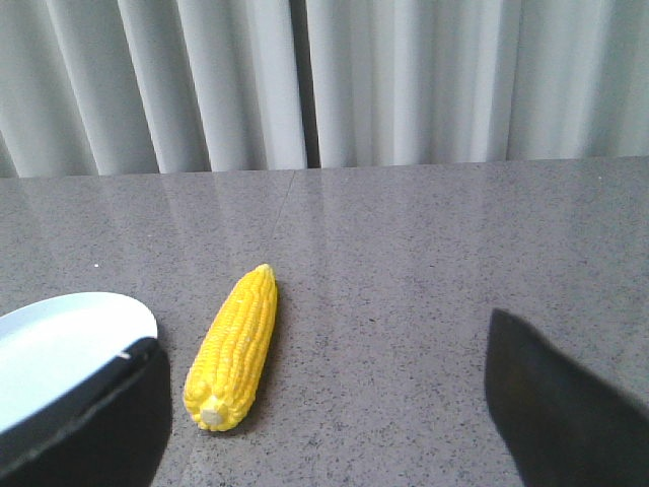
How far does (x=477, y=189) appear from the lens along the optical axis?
667 mm

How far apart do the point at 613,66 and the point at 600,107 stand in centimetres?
5.5

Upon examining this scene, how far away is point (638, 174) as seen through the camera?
2.195 feet

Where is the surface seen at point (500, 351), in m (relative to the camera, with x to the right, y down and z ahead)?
(0.038, 0.026, 0.108)

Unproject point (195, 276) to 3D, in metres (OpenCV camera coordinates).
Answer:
(-0.136, 0.048, 0.538)

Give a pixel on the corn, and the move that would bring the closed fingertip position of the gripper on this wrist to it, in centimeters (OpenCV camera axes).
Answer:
(235, 346), offset (-6.6, 5.2, 25.2)

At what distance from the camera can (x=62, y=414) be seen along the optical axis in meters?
0.081

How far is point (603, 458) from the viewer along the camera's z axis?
0.236ft

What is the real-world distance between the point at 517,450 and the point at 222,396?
0.268 metres

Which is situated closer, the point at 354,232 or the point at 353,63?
the point at 354,232

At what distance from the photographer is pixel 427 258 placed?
0.534m

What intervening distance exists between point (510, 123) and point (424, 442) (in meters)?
0.543

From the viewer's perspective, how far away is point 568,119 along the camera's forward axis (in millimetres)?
716

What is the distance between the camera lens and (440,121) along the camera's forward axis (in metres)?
0.751

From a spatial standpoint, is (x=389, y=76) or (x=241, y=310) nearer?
(x=241, y=310)

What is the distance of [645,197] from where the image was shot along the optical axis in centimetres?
61.1

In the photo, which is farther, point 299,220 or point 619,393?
point 299,220

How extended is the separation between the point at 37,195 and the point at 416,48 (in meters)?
0.602
